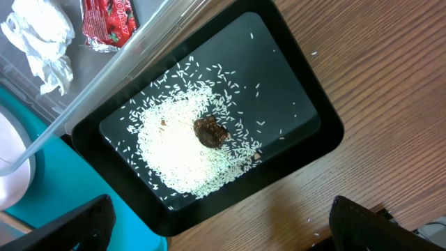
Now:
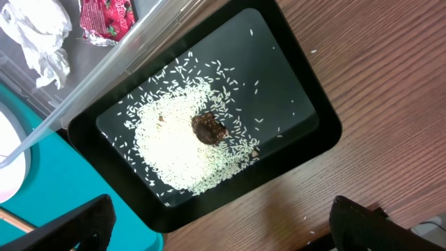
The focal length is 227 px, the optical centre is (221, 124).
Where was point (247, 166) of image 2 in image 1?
[250, 168]
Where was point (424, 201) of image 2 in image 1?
[429, 202]
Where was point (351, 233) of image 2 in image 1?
on the gripper
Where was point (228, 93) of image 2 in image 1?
[229, 96]
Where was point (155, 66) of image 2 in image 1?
[157, 71]
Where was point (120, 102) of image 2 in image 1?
[123, 107]
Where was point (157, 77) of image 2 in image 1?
[158, 82]
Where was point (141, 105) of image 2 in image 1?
[143, 110]
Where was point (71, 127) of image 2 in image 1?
[75, 133]
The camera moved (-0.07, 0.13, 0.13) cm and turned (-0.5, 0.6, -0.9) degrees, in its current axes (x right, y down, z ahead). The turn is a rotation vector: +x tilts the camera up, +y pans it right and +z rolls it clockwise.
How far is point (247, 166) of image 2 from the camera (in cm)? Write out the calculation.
Match in image 1: (250, 168)
Lens distortion: small
Corrected for the turn = (250, 168) rotated by (0.5, -0.6, 0.9) degrees = (247, 166)
Parallax in x = 247 - 247 = 0 px, too small to triangulate
Estimated depth ≈ 30.4 cm
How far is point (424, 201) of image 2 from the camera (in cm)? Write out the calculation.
Match in image 1: (429, 202)
Lens distortion: small
Corrected for the turn = (429, 202) rotated by (0.5, -0.6, 0.9) degrees = (423, 202)
Parallax in x = 423 - 424 = -1 px, too small to triangulate
Estimated depth ≈ 31.3 cm
